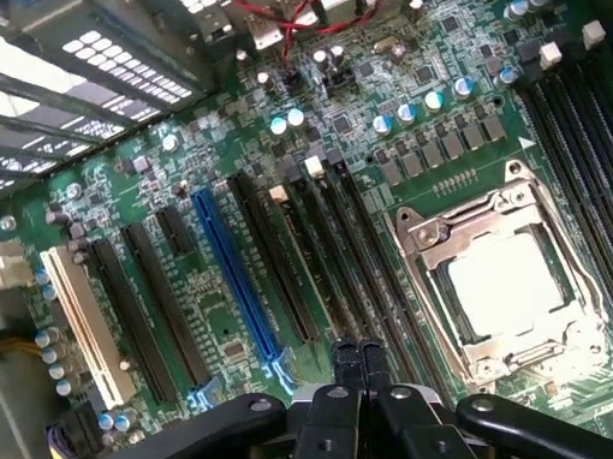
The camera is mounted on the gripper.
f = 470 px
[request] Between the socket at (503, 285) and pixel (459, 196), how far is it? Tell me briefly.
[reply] ~4.7 centimeters
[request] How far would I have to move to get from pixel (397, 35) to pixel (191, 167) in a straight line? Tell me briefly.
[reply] 12.2 centimeters or so.
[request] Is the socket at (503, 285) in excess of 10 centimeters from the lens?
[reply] Yes
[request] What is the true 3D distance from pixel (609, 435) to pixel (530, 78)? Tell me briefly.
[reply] Roughly 17.3 centimeters in a straight line.
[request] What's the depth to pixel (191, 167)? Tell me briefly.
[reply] Approximately 24.4 centimeters.
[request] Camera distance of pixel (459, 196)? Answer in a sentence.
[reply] The camera is 22.6 centimeters from pixel (459, 196).
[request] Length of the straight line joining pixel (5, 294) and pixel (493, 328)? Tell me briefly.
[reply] 25.0 centimeters or so.
